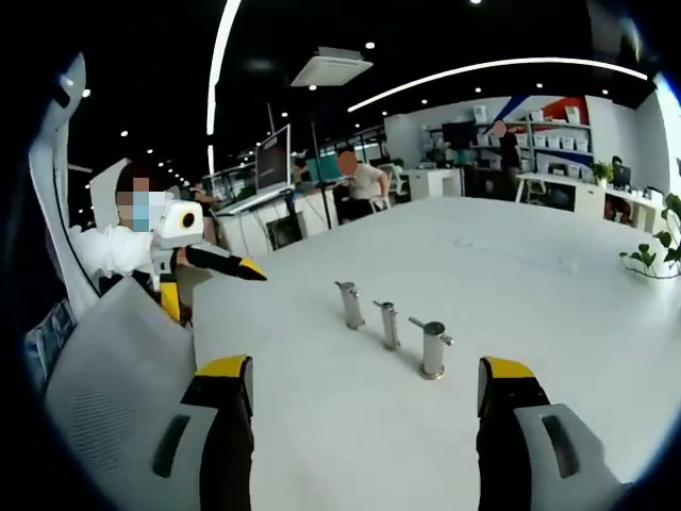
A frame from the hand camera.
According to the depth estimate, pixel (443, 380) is 192 mm from the camera.
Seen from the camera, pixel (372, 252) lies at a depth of 534 mm.
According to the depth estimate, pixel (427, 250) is 494 mm from the camera.
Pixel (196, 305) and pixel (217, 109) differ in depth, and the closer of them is pixel (196, 305).
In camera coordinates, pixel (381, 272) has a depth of 436 mm.
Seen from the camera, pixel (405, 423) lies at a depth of 158 mm.
